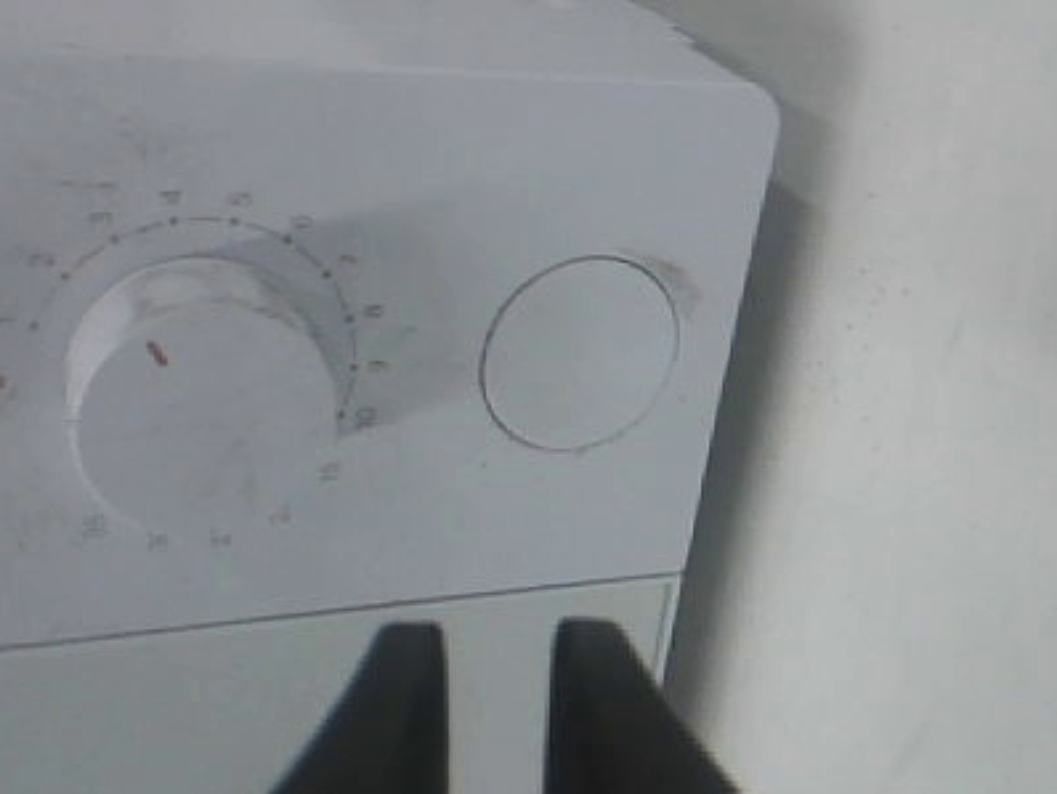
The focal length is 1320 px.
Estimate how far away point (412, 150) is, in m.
0.195
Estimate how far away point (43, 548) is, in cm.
20.3
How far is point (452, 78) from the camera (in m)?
0.193
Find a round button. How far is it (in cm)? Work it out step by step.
Pixel: (582, 346)
Endpoints: (534, 444), (626, 261)
Span in the image = sqrt((626 - 534)^2 + (444 - 261)^2) = 205 px
Actual span ≈ 3.5 cm
Depth = focal length * actual span / span in the image = 1320 * 3.5 / 205 = 22.5 cm
